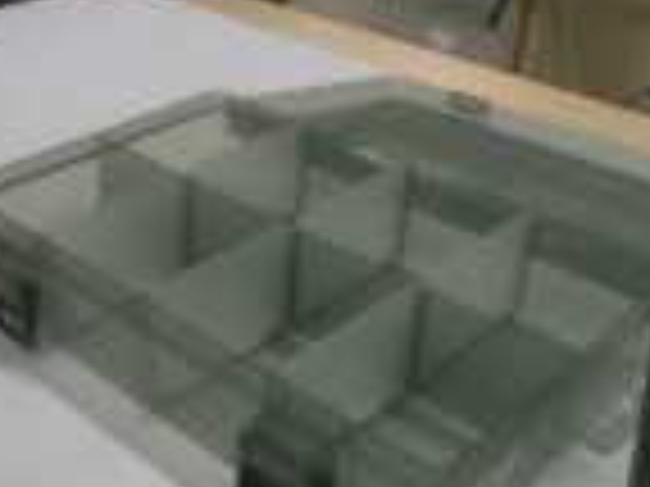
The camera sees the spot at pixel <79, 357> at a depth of 30.9 cm.
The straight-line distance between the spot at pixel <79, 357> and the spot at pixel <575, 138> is 26.4 cm.
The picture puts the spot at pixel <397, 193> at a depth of 35.7 cm.
